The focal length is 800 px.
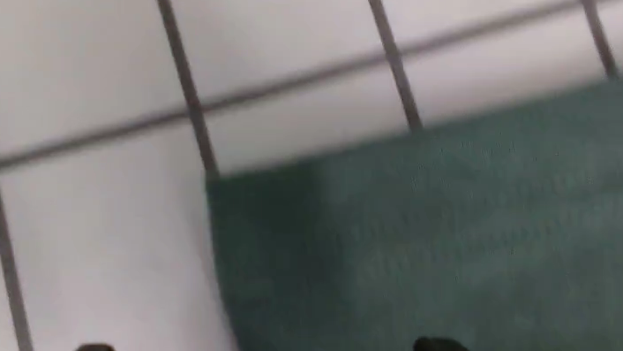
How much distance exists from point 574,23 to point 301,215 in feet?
0.23

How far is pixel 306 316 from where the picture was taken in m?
0.15

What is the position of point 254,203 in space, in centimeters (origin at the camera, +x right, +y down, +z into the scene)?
(-1.1, 0.6, 15.8)

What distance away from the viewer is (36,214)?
0.498 ft

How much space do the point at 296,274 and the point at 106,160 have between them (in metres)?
0.04

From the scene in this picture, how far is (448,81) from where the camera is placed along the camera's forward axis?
6.61 inches

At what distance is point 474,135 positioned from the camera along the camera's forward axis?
16.6 centimetres

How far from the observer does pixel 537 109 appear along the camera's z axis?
16.9 cm

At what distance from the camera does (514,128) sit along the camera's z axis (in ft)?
0.55

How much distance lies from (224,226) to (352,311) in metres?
0.03

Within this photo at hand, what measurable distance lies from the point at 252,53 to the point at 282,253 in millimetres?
42

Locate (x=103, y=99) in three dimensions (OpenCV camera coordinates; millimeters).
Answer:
(-42, -15, 159)

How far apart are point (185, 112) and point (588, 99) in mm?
82

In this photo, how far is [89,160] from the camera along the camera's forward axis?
0.16 meters

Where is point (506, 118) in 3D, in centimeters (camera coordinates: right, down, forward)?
(3.9, -1.2, 16.7)

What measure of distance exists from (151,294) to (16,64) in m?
0.05

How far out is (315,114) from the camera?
0.536ft

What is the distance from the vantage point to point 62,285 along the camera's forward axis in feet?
0.49
